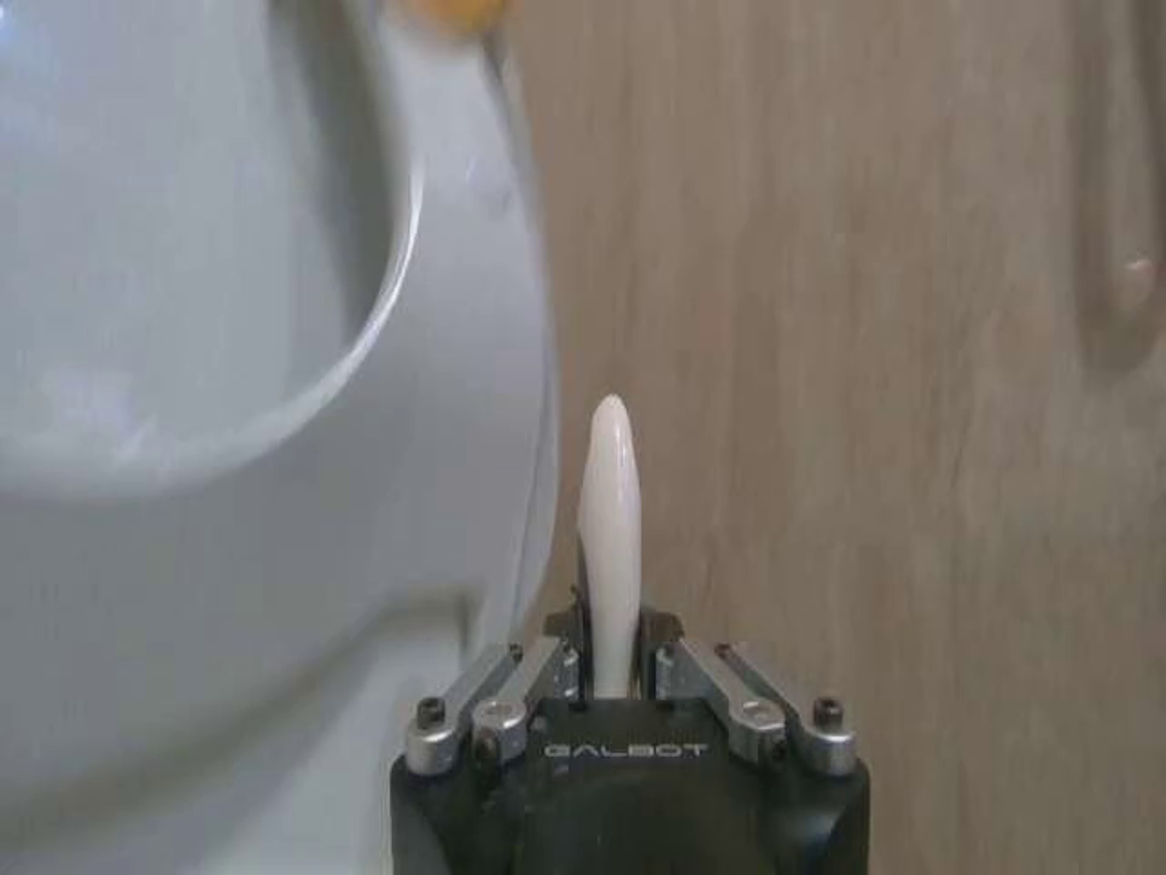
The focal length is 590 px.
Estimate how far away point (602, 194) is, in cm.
56.0
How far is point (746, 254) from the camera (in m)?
0.489
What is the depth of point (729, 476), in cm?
48.5
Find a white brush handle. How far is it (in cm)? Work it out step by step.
Position in the image: (609, 500)
Endpoints: (582, 546), (640, 546)
Size in pixels = 640 - 582 = 58 px
Real size ≈ 1.7 cm
Depth = focal length * real size / size in pixels = 590 * 1.7 / 58 = 17.3 cm
